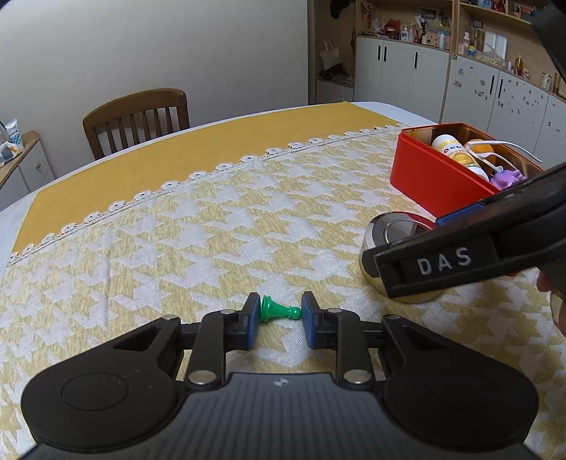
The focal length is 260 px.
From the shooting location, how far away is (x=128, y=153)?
37.5cm

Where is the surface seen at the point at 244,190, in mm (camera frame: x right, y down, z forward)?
(-37, -48, 273)

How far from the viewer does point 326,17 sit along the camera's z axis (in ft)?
7.29

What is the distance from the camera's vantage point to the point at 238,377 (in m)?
0.06

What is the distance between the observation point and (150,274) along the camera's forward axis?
19.2 centimetres

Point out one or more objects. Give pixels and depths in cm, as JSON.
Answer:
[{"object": "worktop", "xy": [177, 226], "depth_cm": 23.4}, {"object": "red tin box", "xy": [439, 177], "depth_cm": 21.6}, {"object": "small green pawn", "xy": [279, 309], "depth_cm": 15.9}]

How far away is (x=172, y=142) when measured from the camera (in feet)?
1.28

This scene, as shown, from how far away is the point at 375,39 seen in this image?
5.899 feet

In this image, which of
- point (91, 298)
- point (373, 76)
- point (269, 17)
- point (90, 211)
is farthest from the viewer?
point (373, 76)

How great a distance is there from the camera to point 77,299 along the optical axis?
170 millimetres

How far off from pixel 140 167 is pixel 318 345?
34.6 cm

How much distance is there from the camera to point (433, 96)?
1636 mm

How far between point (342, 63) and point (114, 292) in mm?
3216

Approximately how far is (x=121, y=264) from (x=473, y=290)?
0.965ft

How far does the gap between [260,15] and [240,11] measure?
0.10 metres

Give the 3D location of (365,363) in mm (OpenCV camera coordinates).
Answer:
(24, 35, 65)

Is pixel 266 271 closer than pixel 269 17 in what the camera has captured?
Yes

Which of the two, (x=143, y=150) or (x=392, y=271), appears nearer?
(x=392, y=271)
